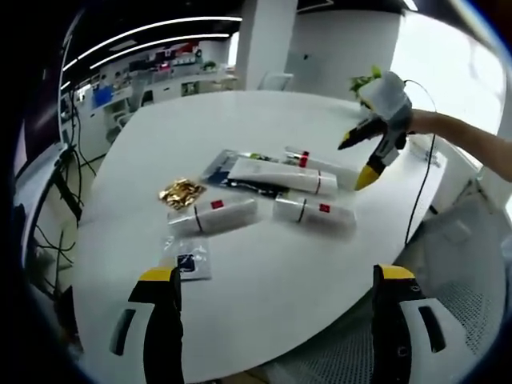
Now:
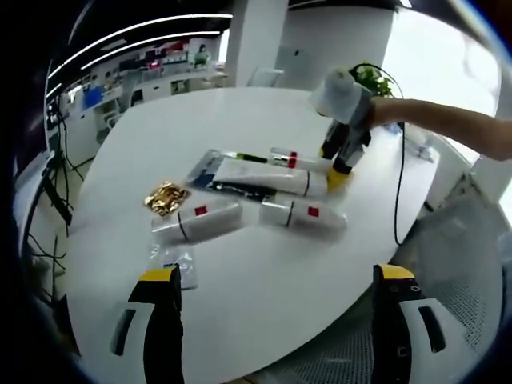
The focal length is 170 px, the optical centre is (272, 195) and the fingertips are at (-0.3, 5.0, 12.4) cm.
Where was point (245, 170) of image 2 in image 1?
[259, 168]
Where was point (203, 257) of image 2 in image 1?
[217, 249]
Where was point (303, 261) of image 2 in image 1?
[313, 257]
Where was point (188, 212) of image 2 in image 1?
[204, 205]
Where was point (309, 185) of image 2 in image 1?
[320, 183]
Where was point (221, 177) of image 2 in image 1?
[235, 174]
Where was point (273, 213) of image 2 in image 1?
[286, 209]
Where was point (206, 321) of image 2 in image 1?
[214, 313]
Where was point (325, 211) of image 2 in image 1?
[335, 208]
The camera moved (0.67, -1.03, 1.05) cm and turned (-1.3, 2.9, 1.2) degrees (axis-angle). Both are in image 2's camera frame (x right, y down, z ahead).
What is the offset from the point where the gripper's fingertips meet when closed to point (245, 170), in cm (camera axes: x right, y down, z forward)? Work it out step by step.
Same point in image 1: (259, 168)
Lens distortion: small
Without the rotation = (259, 168) rotated by (1.3, -2.9, -1.2) degrees = (250, 164)
Shift in y = 164 - 170 = -6 px, too small to triangulate
Estimated depth ≈ 27.8 cm
Right of the camera ≈ -4.5 cm
Down from the camera ≈ -4.3 cm
Offset = (right, down, depth) - fingertips = (-4.5, -4.3, 27.8) - (-0.3, 5.0, 12.4) = (-4.2, -9.3, 15.4) cm
Would closing now pinch that exact spot? no
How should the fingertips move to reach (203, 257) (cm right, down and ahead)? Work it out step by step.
Same point in image 1: (217, 249)
Lens distortion: too large to triangulate
Estimated depth ≈ 18.3 cm
Right of the camera ≈ -8.3 cm
Down from the camera ≈ 7.4 cm
Offset = (right, down, depth) - fingertips = (-8.3, 7.4, 18.3) - (-0.3, 5.0, 12.4) = (-8.0, 2.4, 5.9) cm
Would closing now pinch that exact spot? no
